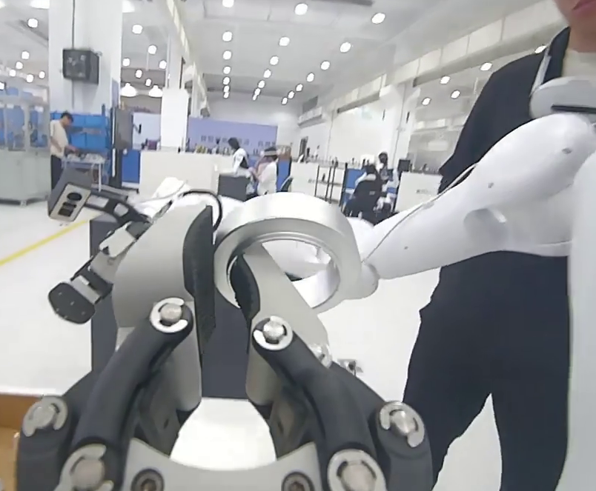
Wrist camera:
what is distance of point (405,353) to the camera
In m, please.
2.53
how much deeper in the frame is point (44,71) than point (268,212)
In m, please.
5.40
Which of point (37,146) and point (302,456) is at the front, depth-wise?
point (302,456)
